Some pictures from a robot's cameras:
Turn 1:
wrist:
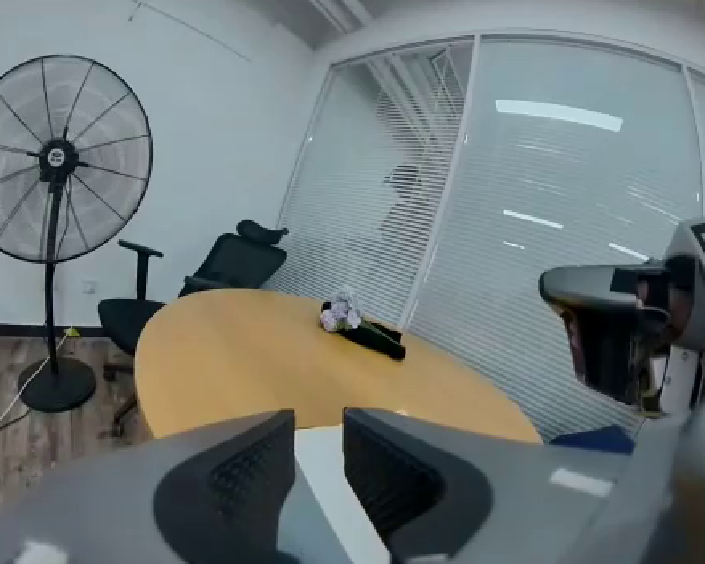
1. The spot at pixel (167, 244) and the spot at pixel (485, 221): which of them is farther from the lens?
The spot at pixel (167, 244)
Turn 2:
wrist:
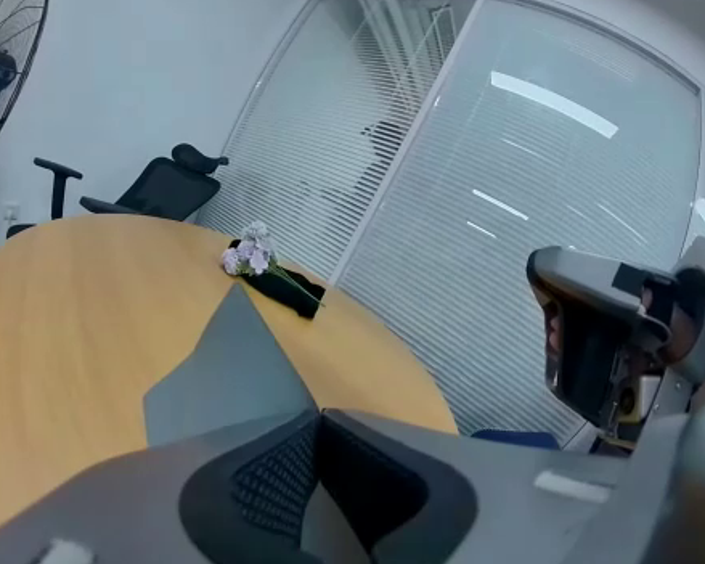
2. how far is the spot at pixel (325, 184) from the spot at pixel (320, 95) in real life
52.1 cm
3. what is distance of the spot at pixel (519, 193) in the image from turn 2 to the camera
74.8 cm
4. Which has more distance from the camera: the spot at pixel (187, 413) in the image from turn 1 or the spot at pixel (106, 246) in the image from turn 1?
The spot at pixel (106, 246) in the image from turn 1
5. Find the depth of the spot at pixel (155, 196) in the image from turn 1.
115.1 cm
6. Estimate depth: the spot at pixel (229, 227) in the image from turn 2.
127.8 cm
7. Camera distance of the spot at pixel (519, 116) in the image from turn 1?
89.1 cm
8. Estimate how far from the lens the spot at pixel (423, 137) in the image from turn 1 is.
115.8 cm
